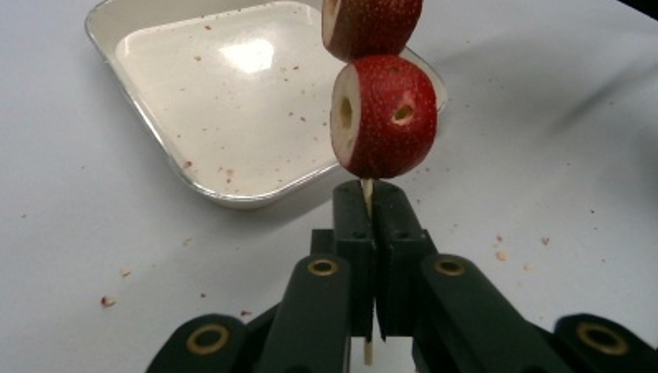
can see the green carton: no
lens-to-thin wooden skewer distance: 10 centimeters
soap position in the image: no soap in this image
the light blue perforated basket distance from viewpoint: not found
